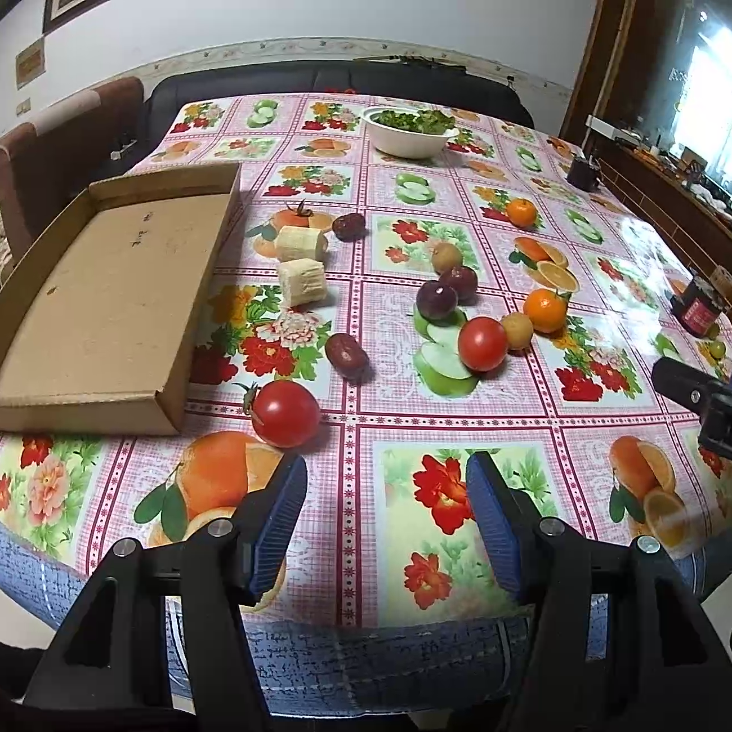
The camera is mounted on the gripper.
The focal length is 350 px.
Query: Suppose the camera faces due south. Is the small brown fruit located at (517, 330) on the west or east side of the dark red date?
Result: west
Query: If the tomato located at (285, 412) and the small brown fruit located at (517, 330) swapped places, on which side of the small brown fruit located at (517, 330) would the tomato located at (285, 412) then be in the image, left or right?
Result: right
Query: Scanning the picture right to left like Arabic text, which would you reach first, the kiwi-like fruit located at (446, 257) or the tomato located at (285, 412)?
Result: the kiwi-like fruit
